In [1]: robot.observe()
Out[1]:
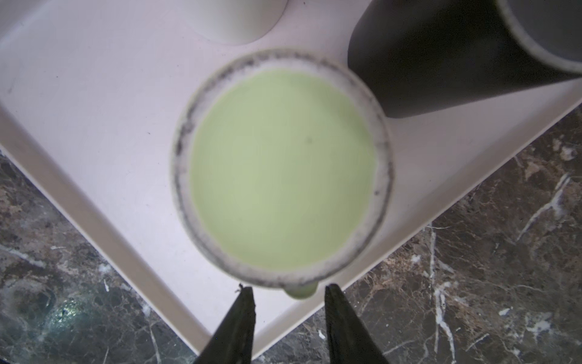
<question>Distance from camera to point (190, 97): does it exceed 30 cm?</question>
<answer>nope</answer>
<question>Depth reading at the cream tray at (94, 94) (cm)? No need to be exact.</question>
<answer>Looks like 14 cm.</answer>
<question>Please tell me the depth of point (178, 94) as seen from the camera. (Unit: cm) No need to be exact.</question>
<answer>About 14 cm.</answer>
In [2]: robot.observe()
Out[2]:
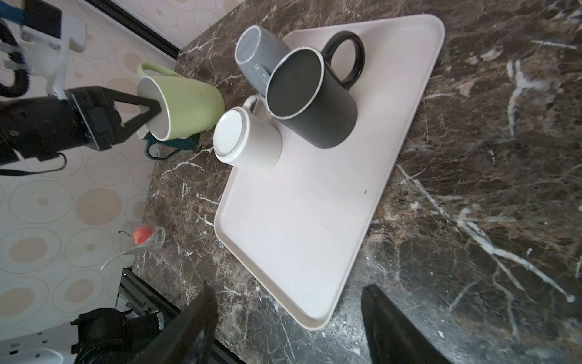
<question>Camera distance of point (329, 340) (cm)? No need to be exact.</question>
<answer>About 25 cm from the camera.</answer>
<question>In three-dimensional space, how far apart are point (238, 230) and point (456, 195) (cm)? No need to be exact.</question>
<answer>~32 cm</answer>
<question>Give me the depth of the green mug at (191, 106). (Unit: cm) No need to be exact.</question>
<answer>29 cm, roughly.</answer>
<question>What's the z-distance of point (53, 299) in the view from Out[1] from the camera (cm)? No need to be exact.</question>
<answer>Depth: 15 cm.</answer>
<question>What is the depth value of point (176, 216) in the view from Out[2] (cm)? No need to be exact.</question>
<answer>52 cm, roughly.</answer>
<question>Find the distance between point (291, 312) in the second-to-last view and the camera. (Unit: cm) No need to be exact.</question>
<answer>It's roughly 17 cm from the lens.</answer>
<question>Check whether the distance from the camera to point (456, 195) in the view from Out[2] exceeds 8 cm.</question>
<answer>yep</answer>
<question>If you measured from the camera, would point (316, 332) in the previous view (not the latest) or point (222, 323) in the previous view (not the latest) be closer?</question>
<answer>Point (222, 323) in the previous view (not the latest) sits closer.</answer>
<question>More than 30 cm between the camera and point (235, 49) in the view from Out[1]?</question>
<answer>nope</answer>
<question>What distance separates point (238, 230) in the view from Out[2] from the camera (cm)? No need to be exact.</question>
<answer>Maybe 37 cm.</answer>
